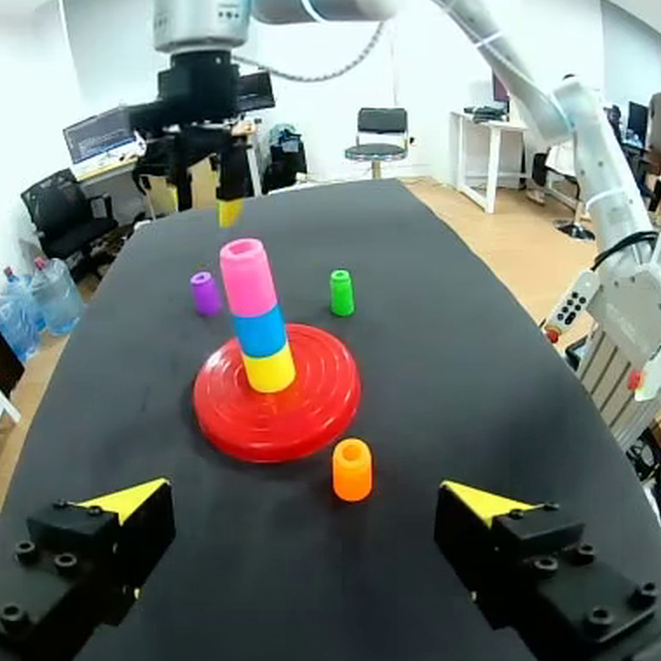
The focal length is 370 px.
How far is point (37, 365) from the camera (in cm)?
166.2
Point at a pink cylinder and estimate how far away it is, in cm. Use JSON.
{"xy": [245, 272], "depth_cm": 27.5}
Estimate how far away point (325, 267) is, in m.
0.566
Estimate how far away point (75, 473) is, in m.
0.329
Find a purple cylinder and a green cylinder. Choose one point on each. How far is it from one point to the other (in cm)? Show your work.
Purple cylinder: at (206, 293), depth: about 49.2 cm
Green cylinder: at (340, 293), depth: about 44.9 cm
Gap across the image: about 18.0 cm
Depth gap = 49.2 - 44.9 = 4.3 cm
Straight-line distance = sqrt(gap across the image^2 + depth gap^2) = sqrt(18.0^2 + 4.3^2) = 18.5 cm
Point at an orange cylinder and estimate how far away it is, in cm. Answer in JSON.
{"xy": [351, 471], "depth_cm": 25.8}
